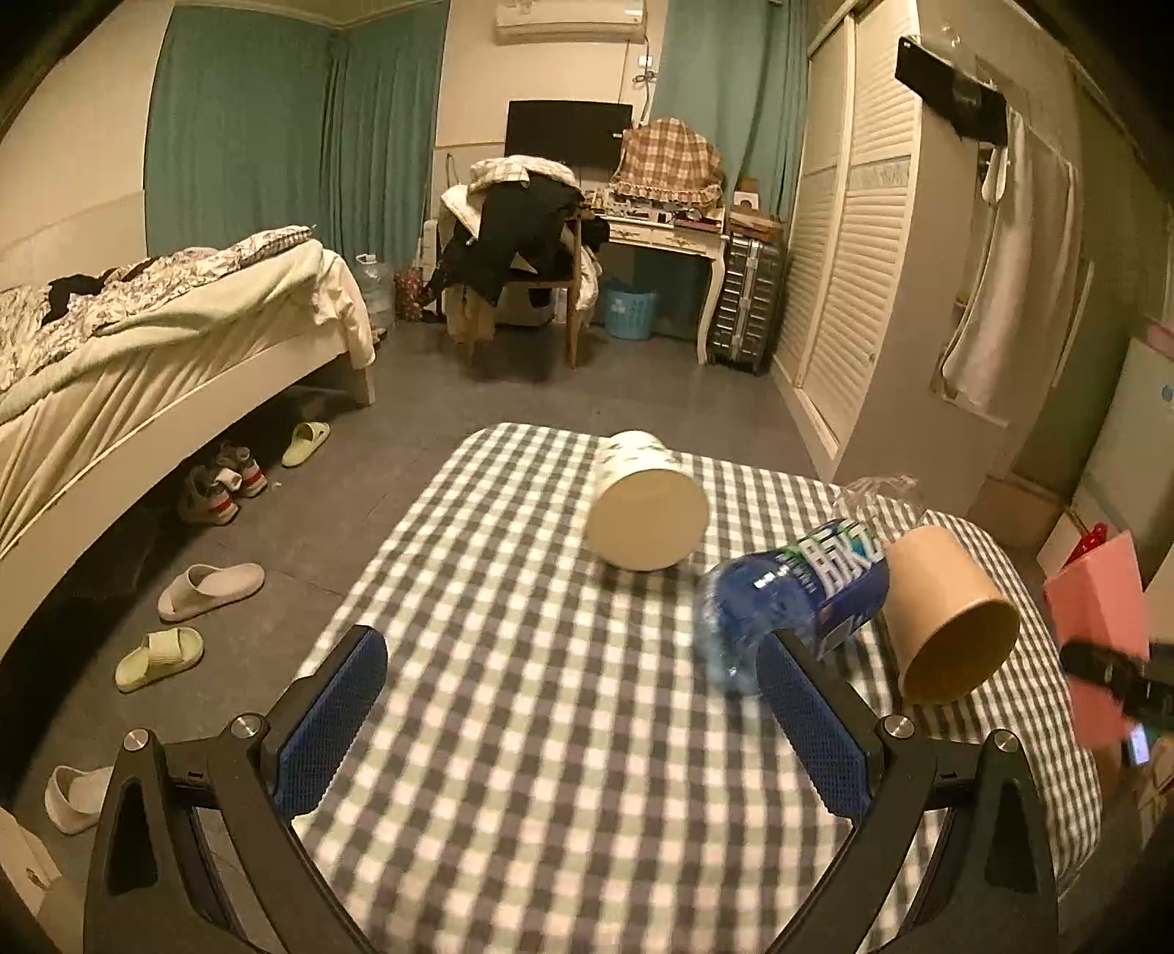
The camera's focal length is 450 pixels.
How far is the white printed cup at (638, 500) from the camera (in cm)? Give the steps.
Real size ≈ 6.9 cm
Edges: (590, 496), (708, 507)
Size in the image = sqrt((708 - 590)^2 + (507 - 496)^2) = 119 px
Depth = focal length * real size / size in the image = 450 * 6.9 / 119 = 26.1 cm
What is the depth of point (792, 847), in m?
0.136
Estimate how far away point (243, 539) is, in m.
0.927
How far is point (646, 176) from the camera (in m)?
1.933
